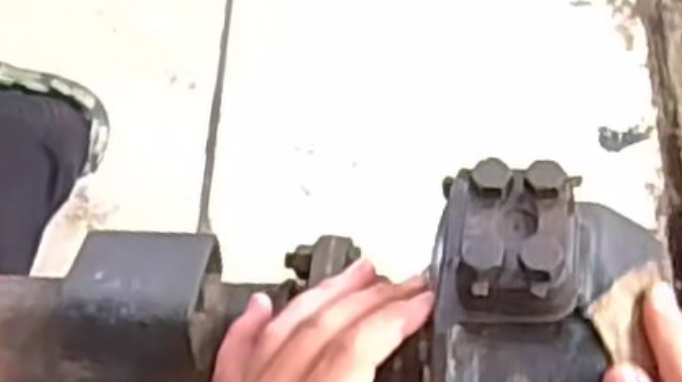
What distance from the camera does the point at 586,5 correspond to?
0.990 metres

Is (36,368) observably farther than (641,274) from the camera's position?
Yes

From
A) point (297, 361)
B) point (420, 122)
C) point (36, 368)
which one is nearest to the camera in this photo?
point (297, 361)

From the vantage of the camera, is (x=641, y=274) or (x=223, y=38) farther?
(x=223, y=38)

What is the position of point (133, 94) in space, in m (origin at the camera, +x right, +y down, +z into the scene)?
(-0.184, -0.087, 0.980)

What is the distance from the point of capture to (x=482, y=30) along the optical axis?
99.2 centimetres

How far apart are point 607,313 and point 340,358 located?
119 millimetres

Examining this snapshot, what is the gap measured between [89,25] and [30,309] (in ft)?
1.641

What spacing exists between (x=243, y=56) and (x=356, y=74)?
0.346 ft

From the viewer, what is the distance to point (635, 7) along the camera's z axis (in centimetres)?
98.1

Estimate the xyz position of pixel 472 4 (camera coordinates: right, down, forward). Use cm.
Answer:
(12.5, -17.7, 100.6)

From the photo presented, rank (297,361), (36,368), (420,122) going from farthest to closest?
(420,122) → (36,368) → (297,361)

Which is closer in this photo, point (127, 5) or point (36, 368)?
point (36, 368)

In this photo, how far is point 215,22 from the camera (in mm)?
1015

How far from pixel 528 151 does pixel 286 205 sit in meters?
0.212

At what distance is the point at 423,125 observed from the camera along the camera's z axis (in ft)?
3.136

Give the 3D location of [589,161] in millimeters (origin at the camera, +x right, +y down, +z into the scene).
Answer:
(215, -25, 923)

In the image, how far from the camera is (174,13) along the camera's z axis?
1.020 metres

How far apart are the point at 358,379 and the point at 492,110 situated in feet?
1.738

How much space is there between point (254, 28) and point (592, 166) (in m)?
0.337

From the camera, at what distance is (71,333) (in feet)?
1.731

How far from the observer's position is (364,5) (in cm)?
101.5

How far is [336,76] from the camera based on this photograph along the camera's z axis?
98.8 cm
